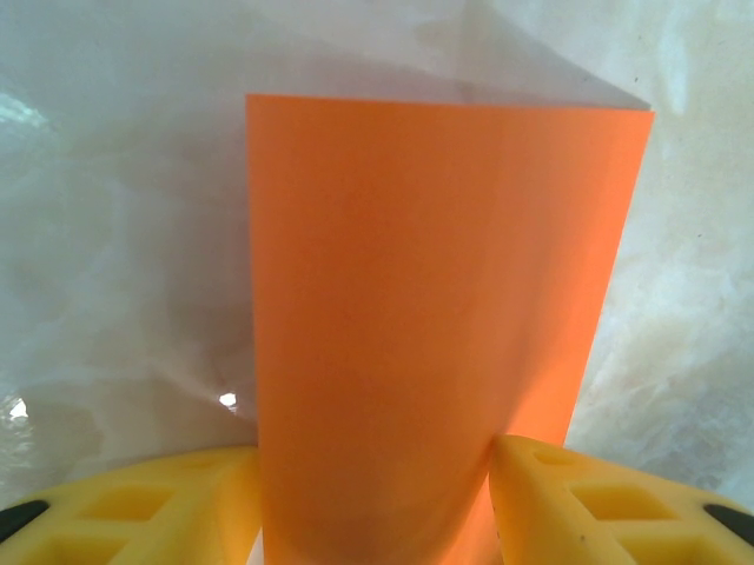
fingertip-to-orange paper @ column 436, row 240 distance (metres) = 0.046
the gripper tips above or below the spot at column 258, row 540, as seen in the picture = above
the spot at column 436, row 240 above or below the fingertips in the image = above
